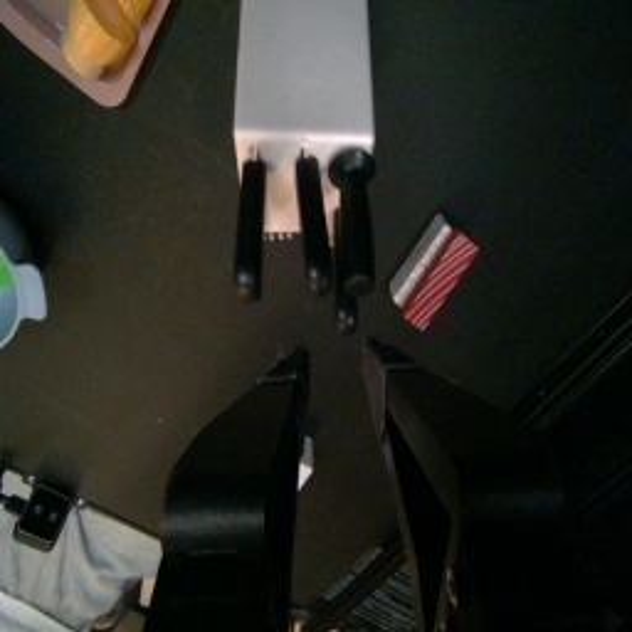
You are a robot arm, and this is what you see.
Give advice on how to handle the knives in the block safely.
Grasp a knife firmly by its black handle and pull it straight out of the block, keeping clear of the blade.
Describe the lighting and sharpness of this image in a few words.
Dim and slightly blurry
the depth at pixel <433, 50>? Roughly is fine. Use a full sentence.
Pixel <433, 50> sits 29 cm from the camera.
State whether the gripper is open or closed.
The gripper is partly open, with a gap between its fingertips.
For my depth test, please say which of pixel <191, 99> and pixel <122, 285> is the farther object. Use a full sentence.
Comparing pixel <122, 285> and pixel <191, 99>, the more distant object is pixel <122, 285>.
